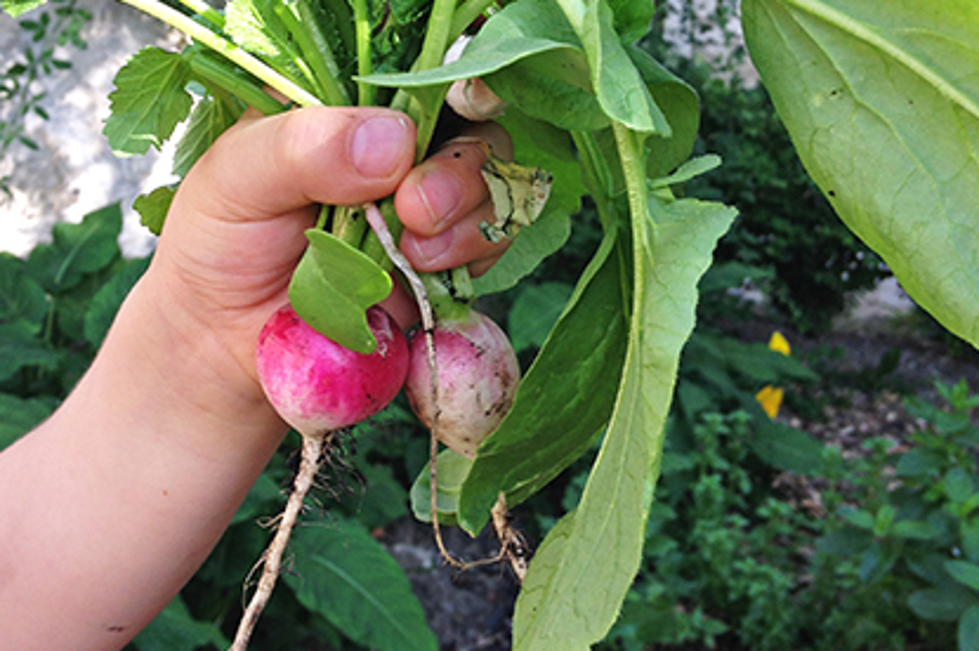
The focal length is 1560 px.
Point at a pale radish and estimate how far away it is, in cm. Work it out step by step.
Location: (463, 380)
Edge pixels: (454, 449), (472, 312)
Size in the image = √((472 - 454)² + (449 - 312)²) = 138 px
Physical size ≈ 3.0 cm
Distance = focal length × physical size / size in the image = 1560 × 3.0 / 138 = 33.9 cm
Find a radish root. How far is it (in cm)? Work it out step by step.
Location: (435, 378)
Edge pixels: (373, 204), (458, 567)
Size in the image = √((458 - 373)² + (567 - 204)²) = 373 px
Physical size ≈ 8.0 cm
Distance = focal length × physical size / size in the image = 1560 × 8.0 / 373 = 33.5 cm
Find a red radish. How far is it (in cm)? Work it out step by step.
Location: (329, 371)
Edge pixels: (258, 371), (406, 371)
Size in the image = 406 - 258 = 148 px
Physical size ≈ 3.2 cm
Distance = focal length × physical size / size in the image = 1560 × 3.2 / 148 = 33.7 cm
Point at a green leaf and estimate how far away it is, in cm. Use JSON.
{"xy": [616, 472], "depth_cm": 27.8}
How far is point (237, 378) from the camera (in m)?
0.392
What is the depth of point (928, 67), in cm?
26.9
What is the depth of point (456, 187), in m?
0.325
